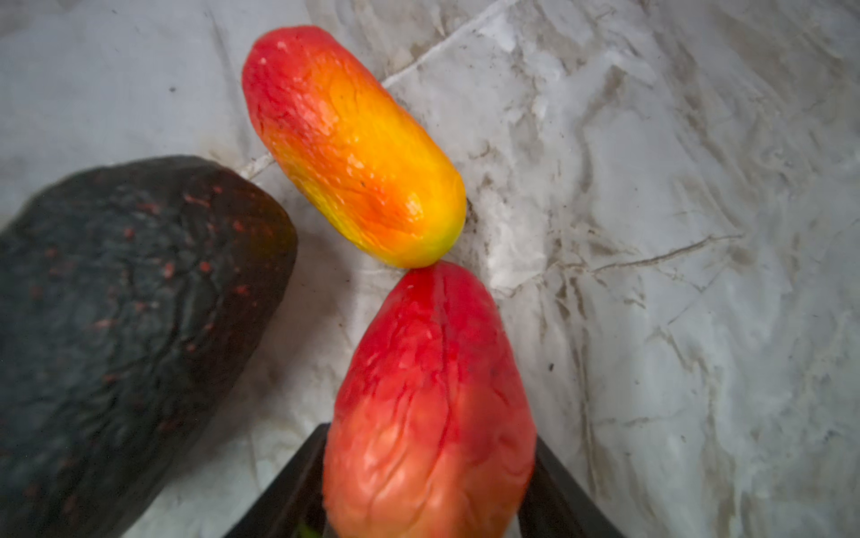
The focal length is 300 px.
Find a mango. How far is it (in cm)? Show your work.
Pixel: (356, 154)
Opposite edges: (253, 45), (447, 250)
Size in pixels = √((447 - 253)² + (250 - 45)²) = 282 px
Actual size ≈ 7.6 cm
Depth = focal length · actual size / size in pixels = 300 · 7.6 / 282 = 8.1 cm
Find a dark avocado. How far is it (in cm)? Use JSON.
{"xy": [148, 256], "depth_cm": 5.7}
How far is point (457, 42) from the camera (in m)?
0.136
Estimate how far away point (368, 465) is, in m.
0.060
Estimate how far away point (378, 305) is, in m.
0.109
